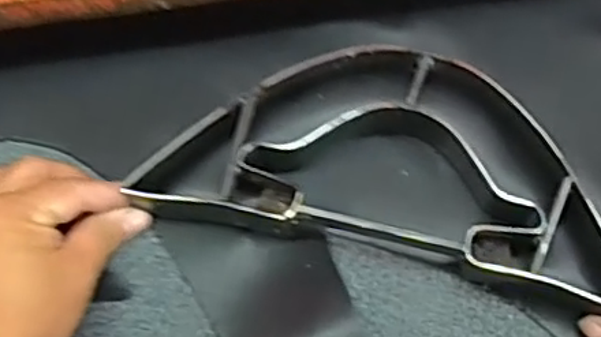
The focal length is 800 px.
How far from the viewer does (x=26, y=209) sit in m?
0.39

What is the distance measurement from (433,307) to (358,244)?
0.05 metres

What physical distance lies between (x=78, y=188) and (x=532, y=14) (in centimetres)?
29.0

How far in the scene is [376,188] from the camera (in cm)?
44.5

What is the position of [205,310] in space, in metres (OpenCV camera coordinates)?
(-0.051, 0.076, 0.425)

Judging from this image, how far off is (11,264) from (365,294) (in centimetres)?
17.7

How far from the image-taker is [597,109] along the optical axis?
1.510ft

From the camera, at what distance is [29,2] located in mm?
428

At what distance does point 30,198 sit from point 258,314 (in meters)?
0.13

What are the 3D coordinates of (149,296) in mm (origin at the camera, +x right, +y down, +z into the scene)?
(-81, 69, 428)

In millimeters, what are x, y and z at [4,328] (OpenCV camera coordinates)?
(-134, 72, 365)

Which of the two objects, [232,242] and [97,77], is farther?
[97,77]

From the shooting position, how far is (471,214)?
43.4 cm

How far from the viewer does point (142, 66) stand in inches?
19.53

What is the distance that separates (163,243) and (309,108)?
11.1cm

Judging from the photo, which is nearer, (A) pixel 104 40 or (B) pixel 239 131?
(B) pixel 239 131

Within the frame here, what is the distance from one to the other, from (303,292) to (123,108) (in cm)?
16.5

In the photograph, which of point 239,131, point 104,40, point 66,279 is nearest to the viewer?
point 66,279

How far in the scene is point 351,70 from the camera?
18.04 inches

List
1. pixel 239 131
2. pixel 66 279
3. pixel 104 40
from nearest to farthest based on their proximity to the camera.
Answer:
1. pixel 66 279
2. pixel 239 131
3. pixel 104 40

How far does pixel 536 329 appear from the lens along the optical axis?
413 millimetres

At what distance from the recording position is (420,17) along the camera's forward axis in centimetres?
49.4

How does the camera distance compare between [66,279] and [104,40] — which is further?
[104,40]
